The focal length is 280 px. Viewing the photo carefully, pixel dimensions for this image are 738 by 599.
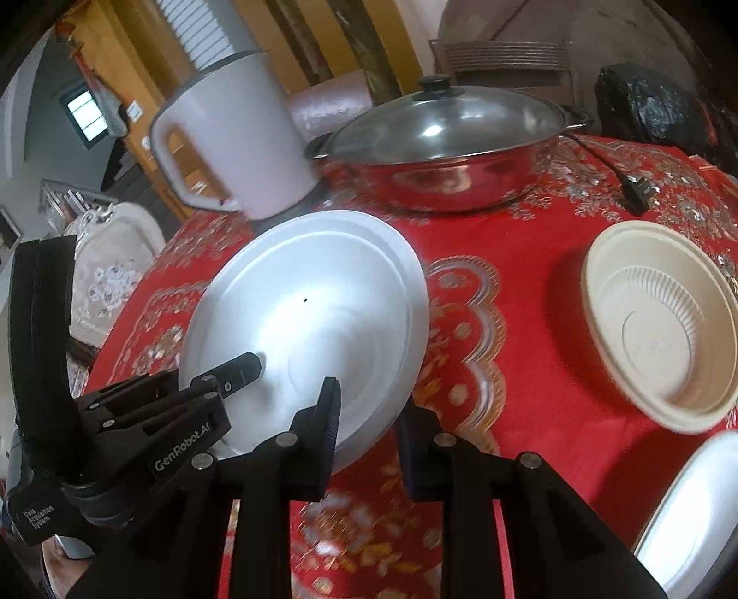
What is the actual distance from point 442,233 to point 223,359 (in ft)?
0.68

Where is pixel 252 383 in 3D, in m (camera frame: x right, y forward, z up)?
(-0.073, 0.169, -0.045)

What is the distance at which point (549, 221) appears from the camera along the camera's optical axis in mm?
210

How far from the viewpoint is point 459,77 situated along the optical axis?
0.49 m

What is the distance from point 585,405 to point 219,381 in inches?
8.31

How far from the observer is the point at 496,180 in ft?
0.65

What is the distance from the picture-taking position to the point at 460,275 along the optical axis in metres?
0.21

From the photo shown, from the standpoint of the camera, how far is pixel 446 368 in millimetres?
174

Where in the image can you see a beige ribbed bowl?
[655, 332]

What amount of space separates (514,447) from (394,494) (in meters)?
0.07

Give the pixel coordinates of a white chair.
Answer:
(111, 263)

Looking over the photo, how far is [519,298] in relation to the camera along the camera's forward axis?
0.18m

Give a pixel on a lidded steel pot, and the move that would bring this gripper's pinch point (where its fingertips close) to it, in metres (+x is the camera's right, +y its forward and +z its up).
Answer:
[452, 148], offset (0.107, 0.169, 0.241)

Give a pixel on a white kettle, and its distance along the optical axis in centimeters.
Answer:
(235,138), 26.6 centimeters

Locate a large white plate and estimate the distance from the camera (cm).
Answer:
[314, 314], 18.8 cm

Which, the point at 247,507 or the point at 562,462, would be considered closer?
the point at 247,507

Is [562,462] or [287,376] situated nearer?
[562,462]

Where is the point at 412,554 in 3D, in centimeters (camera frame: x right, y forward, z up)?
(2.5, 11.3, -13.1)

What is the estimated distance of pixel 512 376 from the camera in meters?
0.15

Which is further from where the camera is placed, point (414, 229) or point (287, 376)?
point (414, 229)

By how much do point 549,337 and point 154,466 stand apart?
21.5cm

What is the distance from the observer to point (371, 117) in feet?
1.02
